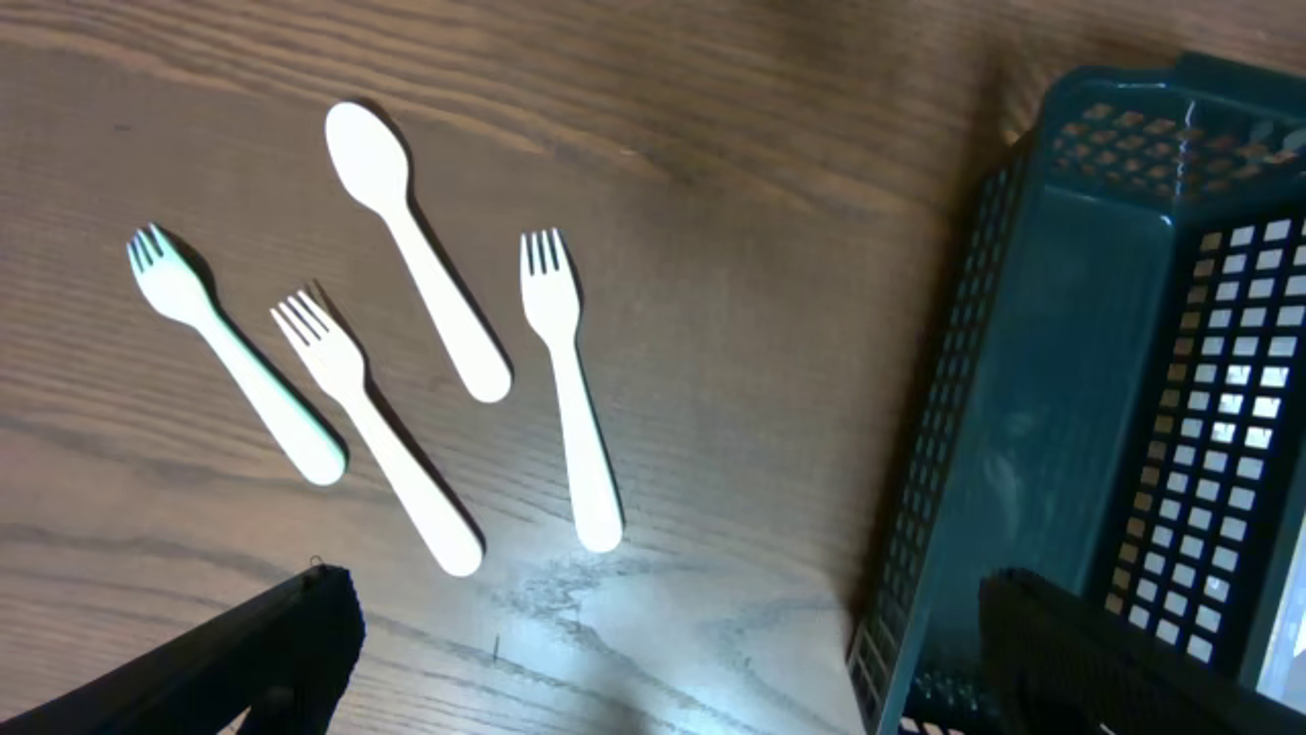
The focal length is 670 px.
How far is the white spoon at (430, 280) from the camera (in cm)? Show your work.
Real size ≈ 16.3 cm
Edges: (341, 102), (491, 401)
Size in pixels = √((491 − 341)² + (401 − 102)²) = 335 px
Depth = focal length × real size ÷ size in pixels = 670 × 16.3 ÷ 335 = 32.6 cm
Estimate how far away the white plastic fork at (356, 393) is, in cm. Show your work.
Real size ≈ 16.4 cm
Edges: (292, 297), (475, 570)
Size in pixels = √((475 − 292)² + (570 − 297)²) = 329 px
Depth = focal length × real size ÷ size in pixels = 670 × 16.4 ÷ 329 = 33.4 cm
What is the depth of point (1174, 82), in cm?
23.5
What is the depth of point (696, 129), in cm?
32.7
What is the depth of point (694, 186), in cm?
32.7
